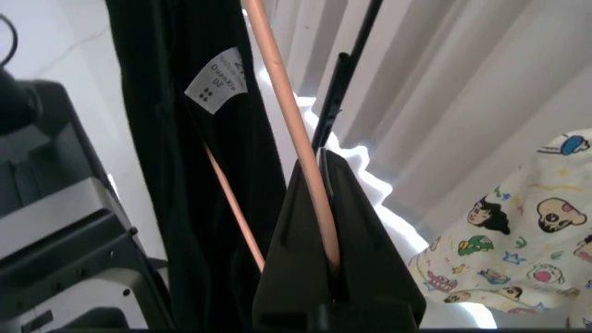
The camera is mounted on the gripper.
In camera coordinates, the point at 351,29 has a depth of 113.1 centimetres.
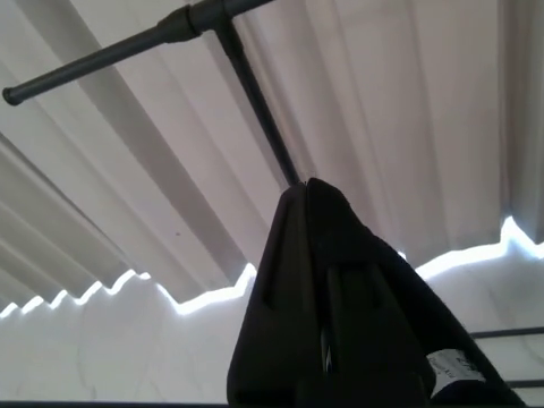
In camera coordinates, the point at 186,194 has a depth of 124.3 centimetres.
